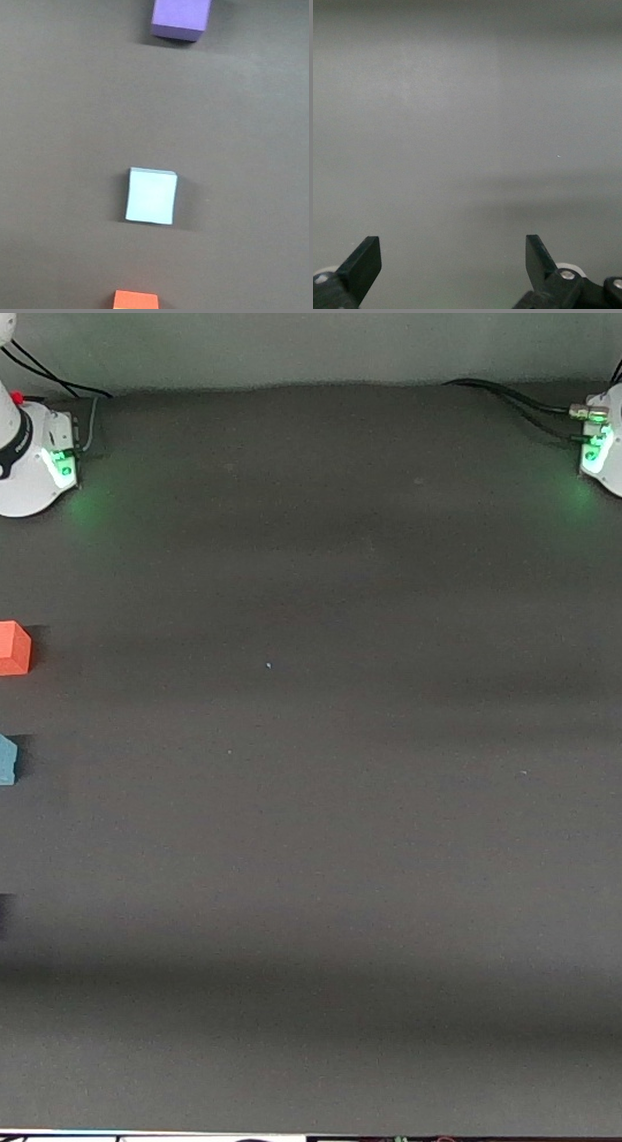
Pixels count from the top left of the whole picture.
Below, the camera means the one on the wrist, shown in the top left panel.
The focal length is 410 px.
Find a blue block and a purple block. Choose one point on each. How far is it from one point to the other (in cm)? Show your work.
Blue block: at (151, 194), depth: about 50.8 cm
Purple block: at (185, 5), depth: about 46.9 cm
Offset in the image plane: about 21.9 cm
Depth offset = 50.8 - 46.9 = 3.9 cm
Total distance = sqrt(offset in the image plane^2 + depth offset^2) = sqrt(21.9^2 + 3.9^2) = 22.2 cm
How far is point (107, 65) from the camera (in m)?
0.54
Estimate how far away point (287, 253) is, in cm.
57.1
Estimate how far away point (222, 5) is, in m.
0.52
